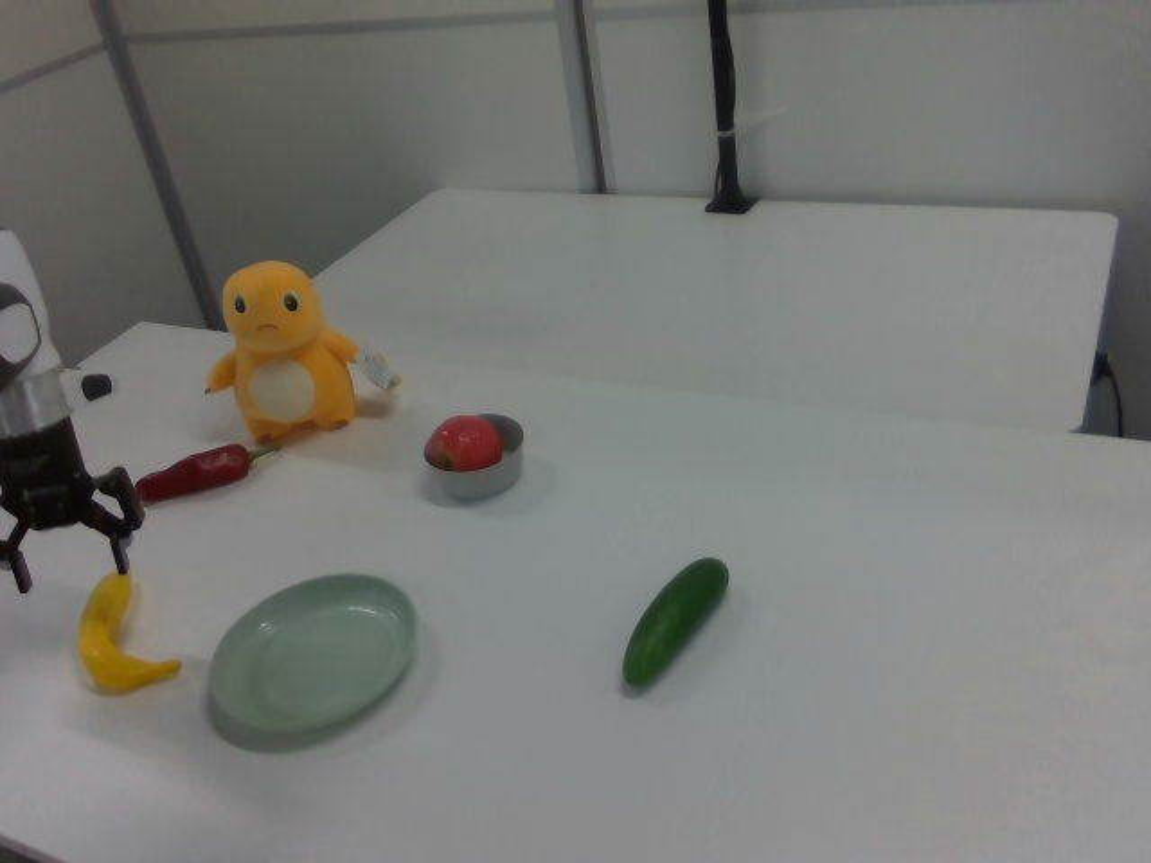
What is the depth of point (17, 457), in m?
0.994
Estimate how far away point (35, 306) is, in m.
0.974
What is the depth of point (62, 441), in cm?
101.3
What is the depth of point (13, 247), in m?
0.957
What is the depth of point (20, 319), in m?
0.917
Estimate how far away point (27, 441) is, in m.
0.993
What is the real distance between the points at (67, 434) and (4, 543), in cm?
13.6
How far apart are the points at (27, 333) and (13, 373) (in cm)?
3.9
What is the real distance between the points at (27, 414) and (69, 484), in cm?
8.9
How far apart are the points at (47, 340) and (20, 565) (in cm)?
22.9
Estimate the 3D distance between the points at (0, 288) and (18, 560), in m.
0.287
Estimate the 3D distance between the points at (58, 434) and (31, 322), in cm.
12.0
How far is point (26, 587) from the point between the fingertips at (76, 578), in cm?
4.5
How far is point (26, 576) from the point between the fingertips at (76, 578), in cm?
4.5
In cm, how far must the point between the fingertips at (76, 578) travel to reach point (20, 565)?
5.2
